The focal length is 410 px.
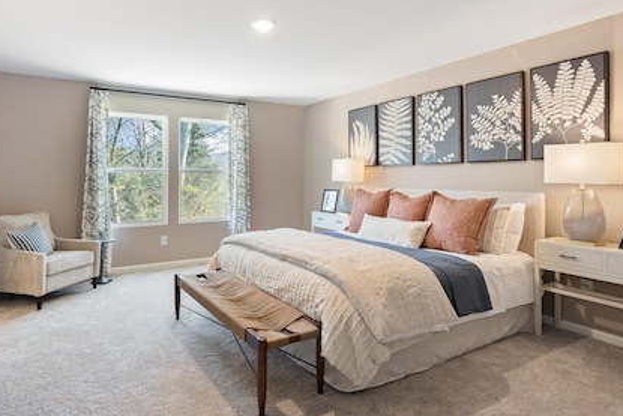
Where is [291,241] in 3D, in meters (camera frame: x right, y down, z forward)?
(-0.17, 0.26, 3.37)

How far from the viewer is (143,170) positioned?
529cm

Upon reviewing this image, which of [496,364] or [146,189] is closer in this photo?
[496,364]

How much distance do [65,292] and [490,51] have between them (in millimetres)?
4856

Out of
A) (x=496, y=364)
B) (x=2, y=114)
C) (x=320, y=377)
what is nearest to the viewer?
(x=320, y=377)

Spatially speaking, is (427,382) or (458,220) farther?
(458,220)

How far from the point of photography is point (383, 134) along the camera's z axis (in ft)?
16.4

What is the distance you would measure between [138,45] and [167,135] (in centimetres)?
199

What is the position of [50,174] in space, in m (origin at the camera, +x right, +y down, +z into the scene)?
(-3.05, -0.39, 4.63)

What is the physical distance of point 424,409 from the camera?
2322 millimetres

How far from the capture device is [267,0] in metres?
2.64

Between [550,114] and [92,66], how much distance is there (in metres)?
4.36

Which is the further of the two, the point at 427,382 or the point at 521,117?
the point at 521,117

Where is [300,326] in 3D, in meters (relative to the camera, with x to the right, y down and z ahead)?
(-0.07, 0.66, 2.40)

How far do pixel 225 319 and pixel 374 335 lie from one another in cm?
89

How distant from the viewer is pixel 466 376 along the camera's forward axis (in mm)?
2701

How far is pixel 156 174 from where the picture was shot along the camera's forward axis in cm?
541

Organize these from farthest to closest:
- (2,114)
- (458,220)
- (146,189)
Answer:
(146,189), (2,114), (458,220)

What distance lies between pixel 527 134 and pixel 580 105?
1.47ft

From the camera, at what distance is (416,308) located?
99.8 inches

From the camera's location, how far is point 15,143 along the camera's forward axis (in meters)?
4.40

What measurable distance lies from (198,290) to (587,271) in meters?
2.72

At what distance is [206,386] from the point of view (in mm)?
2495
